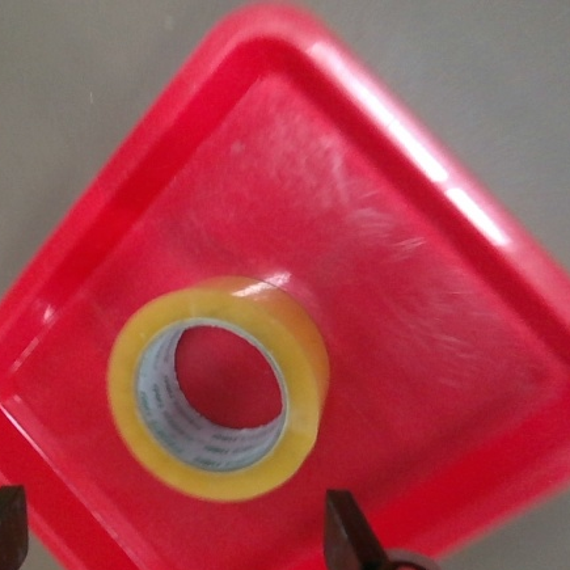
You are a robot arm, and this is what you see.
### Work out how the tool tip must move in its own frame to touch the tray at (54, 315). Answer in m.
0.092 meters left, 0.041 meters up, 0.172 meters forward

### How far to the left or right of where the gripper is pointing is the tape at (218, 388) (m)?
0.014 meters right

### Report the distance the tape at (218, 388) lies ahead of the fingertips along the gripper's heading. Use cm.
about 14.4 centimeters

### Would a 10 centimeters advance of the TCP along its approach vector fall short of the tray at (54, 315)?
yes

